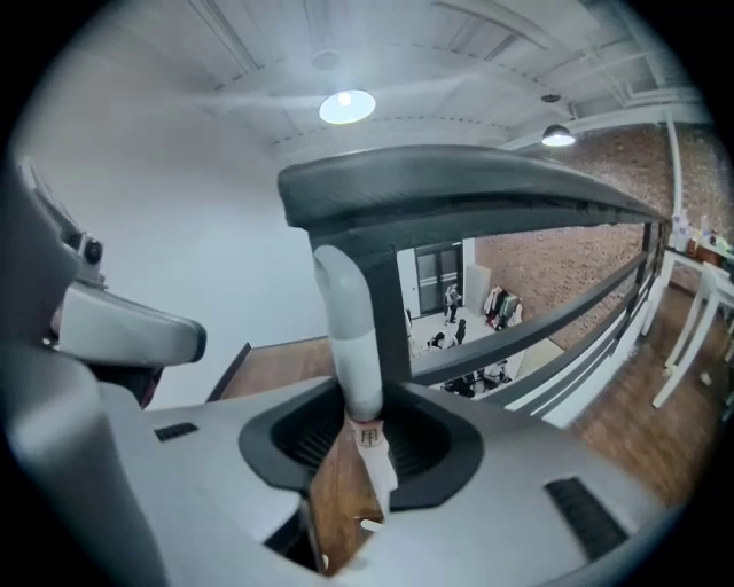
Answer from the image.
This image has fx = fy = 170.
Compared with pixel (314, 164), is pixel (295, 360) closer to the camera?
No.

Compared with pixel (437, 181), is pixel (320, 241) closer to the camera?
No.

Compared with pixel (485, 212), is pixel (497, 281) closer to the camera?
No.

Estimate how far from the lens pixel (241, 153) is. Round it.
182 centimetres.

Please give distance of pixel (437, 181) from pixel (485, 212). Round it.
6 centimetres.

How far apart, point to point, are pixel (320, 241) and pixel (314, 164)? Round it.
6 centimetres.

